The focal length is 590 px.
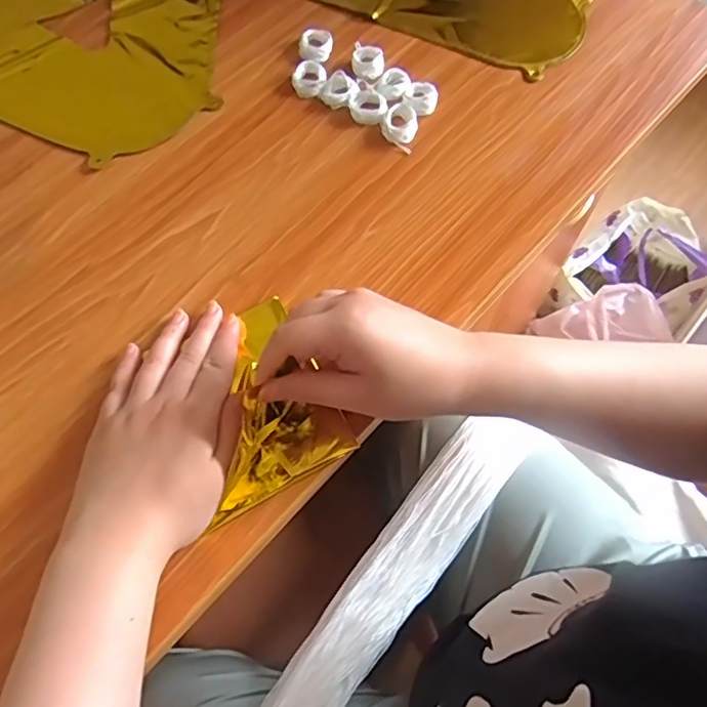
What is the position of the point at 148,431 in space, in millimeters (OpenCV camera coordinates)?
(-122, 46, 352)

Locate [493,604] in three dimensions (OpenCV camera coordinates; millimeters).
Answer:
(109, 195, 463)

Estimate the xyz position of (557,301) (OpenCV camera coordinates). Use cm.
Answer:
(38.3, -9.7, 111.4)

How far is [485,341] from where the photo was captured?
361 mm

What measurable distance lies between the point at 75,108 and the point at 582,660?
534 millimetres

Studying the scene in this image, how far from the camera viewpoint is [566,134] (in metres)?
0.49

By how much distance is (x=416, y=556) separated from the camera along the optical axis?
21.05 inches

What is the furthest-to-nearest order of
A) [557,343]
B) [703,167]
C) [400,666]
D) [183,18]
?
[703,167] > [400,666] > [183,18] > [557,343]

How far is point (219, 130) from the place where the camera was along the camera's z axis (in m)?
0.49

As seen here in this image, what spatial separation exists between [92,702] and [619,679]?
0.24 metres

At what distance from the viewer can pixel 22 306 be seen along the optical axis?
41.7 cm

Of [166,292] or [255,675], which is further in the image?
[255,675]

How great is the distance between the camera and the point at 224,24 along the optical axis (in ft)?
1.75

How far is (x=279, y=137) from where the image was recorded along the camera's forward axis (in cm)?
48.5

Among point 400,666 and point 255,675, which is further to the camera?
point 400,666

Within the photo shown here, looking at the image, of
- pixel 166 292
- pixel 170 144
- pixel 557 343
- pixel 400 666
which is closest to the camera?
pixel 557 343

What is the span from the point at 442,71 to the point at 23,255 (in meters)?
0.37

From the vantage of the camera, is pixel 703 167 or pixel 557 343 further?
pixel 703 167

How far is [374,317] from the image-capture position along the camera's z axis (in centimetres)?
32.9

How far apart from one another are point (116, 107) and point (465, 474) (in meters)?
0.44

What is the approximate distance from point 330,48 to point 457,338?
12.35 inches

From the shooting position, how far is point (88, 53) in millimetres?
519

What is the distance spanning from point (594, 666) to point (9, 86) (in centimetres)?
59.3
